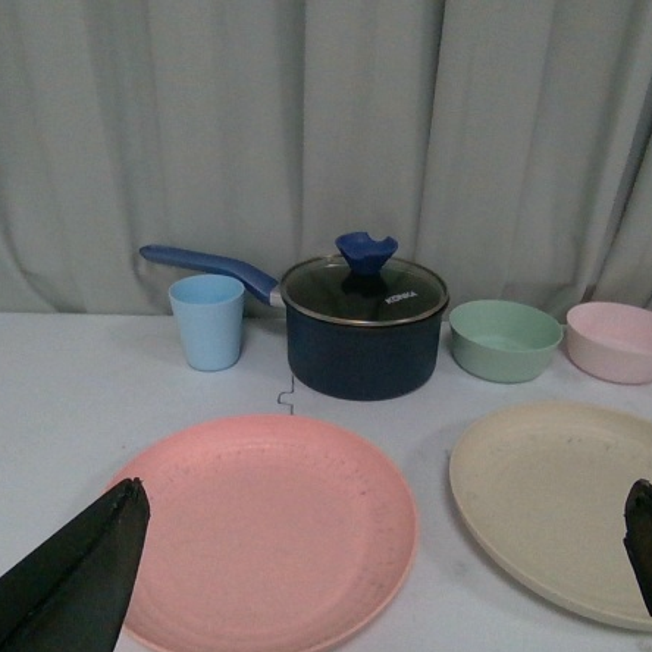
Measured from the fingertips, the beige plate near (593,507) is 41.1 cm away.
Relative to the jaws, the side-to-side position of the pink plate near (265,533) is 4.9 cm to the left.
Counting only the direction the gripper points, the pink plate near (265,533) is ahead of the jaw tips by 22.7 cm.
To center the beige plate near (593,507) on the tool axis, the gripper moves 20.1 cm to the right and 25.2 cm down.
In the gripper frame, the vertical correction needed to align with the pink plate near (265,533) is 25.0 cm down.
